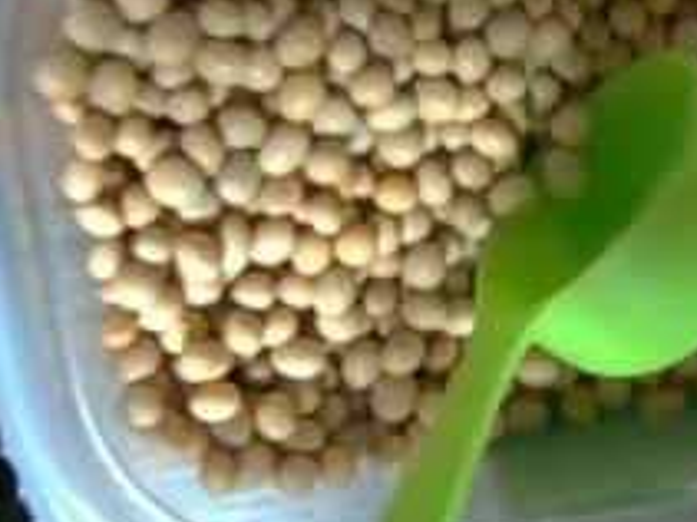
Estimate the distance from the camera to point <104, 74>. Reply in plain English.
Point <104, 74> is at a depth of 14.1 cm.
Find the distance between point <180, 295> and the camera. Reply in plain English.
Relative to the camera, point <180, 295> sits at a depth of 15.4 cm.
How far is point <104, 74> located from point <14, 275>? Reply in plain English.
The distance of point <104, 74> from point <14, 275> is about 2.8 cm.
closer one? point <579, 325> / point <358, 133>
Reply in plain English.
Of point <579, 325> and point <358, 133>, nearest the camera position is point <579, 325>.
Quick one: depth of point <14, 275>? Reply in plain English.
The picture puts point <14, 275> at a depth of 13.6 cm.
